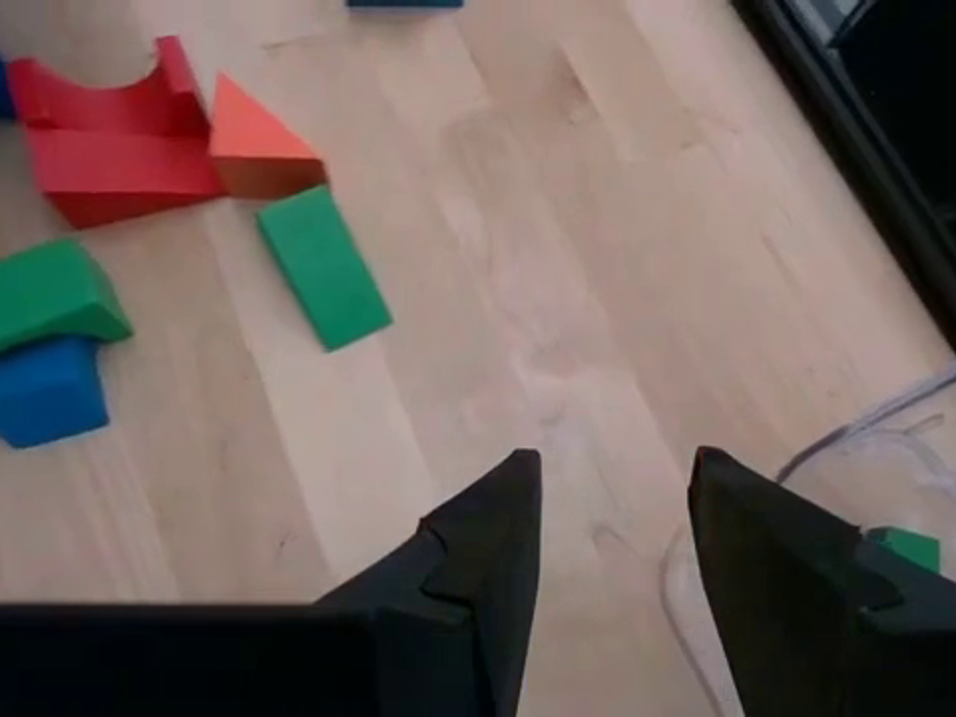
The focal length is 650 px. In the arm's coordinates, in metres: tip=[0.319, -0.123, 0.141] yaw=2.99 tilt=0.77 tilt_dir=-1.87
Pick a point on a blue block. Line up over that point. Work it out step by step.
Blue block: pixel (34, 399)
Where the gripper would land: (538, 561)
Gap right in the picture ≈ -0.173 m
Gap up in the picture ≈ 0.045 m
Picture right, in the arm's axes = (cos(yaw), sin(yaw)) = (cos(2.99), sin(2.99)) = (-0.989, 0.151)
Picture up, in the arm's axes = (-sin(yaw), cos(yaw)) = (-0.151, -0.989)
Move = gap right * picture right + gap up * picture up = -0.173 * (-0.989, 0.151) + 0.045 * (-0.151, -0.989) = (0.164, -0.071) m
Goal = tip + move = (0.319, -0.123) + (0.164, -0.071) = (0.483, -0.194) m
Length of the move = sqrt(0.164^2 + (-0.071)^2) = 0.179 m
Lined up already (within 0.02 m)? 0.179 >= 0.02, so no
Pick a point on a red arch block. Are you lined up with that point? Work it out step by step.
Red arch block: pixel (154, 106)
Where the gripper would land: (538, 561)
Gap right in the picture ≈ -0.168 m
Gap up in the picture ≈ 0.176 m
Picture right, in the arm's axes = (cos(yaw), sin(yaw)) = (cos(2.99), sin(2.99)) = (-0.989, 0.151)
Picture up, in the arm's axes = (-sin(yaw), cos(yaw)) = (-0.151, -0.989)
Move = gap right * picture right + gap up * picture up = -0.168 * (-0.989, 0.151) + 0.176 * (-0.151, -0.989) = (0.140, -0.199) m
Goal = tip + move = (0.319, -0.123) + (0.140, -0.199) = (0.459, -0.322) m
Length of the move = sqrt(0.140^2 + (-0.199)^2) = 0.243 m
Lined up (within 0.02 m)? 0.243 >= 0.02, so no
